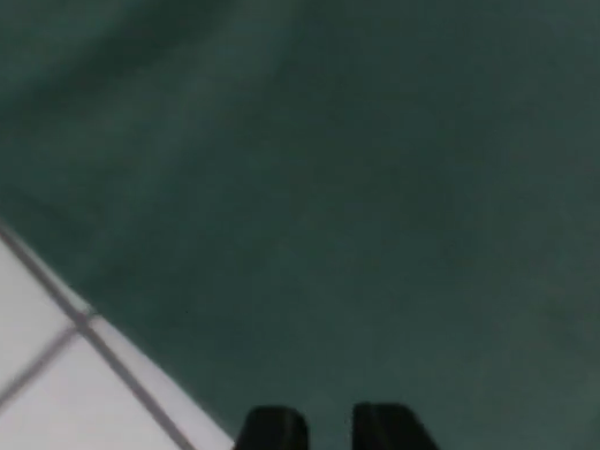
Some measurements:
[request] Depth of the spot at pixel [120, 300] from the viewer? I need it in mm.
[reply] 207 mm
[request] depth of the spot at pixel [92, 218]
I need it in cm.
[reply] 21.2 cm
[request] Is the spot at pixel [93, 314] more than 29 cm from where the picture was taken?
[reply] No
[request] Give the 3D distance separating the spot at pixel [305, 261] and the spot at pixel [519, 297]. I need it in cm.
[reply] 4.2 cm
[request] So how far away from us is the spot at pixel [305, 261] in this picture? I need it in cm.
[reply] 20.5 cm
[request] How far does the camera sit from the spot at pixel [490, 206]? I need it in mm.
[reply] 203 mm
